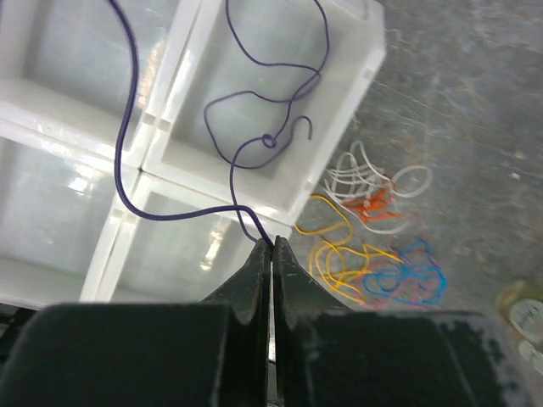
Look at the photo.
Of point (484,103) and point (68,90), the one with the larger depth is point (484,103).
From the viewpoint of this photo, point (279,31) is 11 inches away.
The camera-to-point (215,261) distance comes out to 14 inches.
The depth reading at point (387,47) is 12 inches.
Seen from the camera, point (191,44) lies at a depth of 8 inches.
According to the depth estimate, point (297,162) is 11 inches from the camera.
